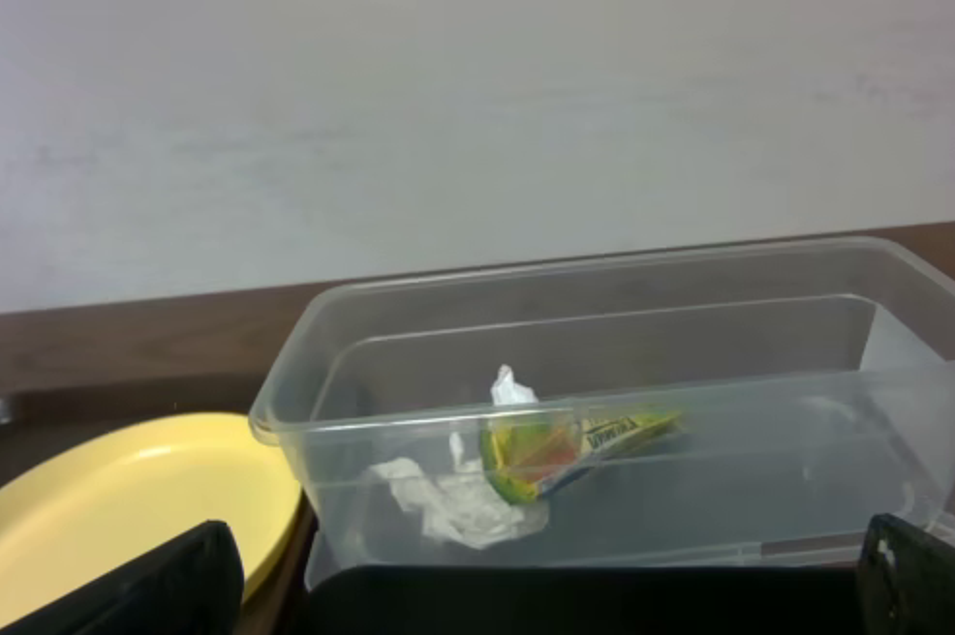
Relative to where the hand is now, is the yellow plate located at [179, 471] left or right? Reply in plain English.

Left, as far as I can tell.

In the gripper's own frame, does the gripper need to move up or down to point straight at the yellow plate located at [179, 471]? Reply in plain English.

Go down.

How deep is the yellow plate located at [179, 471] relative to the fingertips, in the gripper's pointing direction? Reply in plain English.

Still 9.5 inches.

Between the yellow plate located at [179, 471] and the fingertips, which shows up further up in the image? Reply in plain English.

The yellow plate located at [179, 471] is further up in the image.

